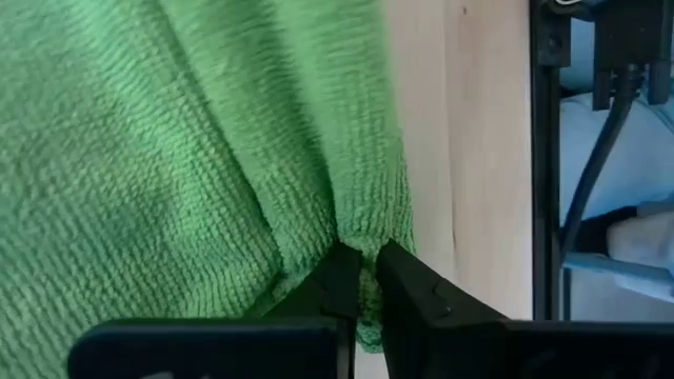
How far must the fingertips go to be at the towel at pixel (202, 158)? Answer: 2 inches
